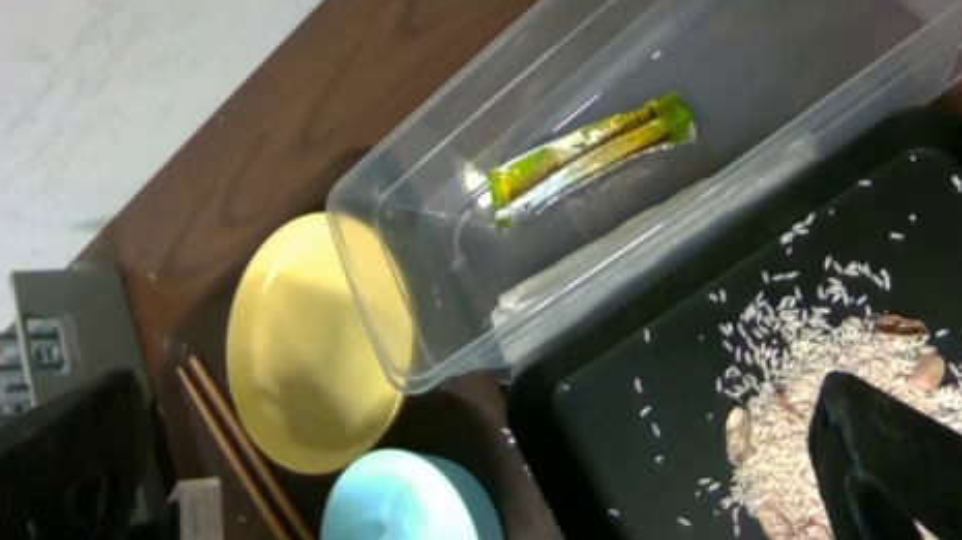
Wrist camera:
The hand-frame displacement from the fingertips to the light blue bowl at [410, 507] is 4.0cm to the left, 28.8cm down and 22.5cm forward.
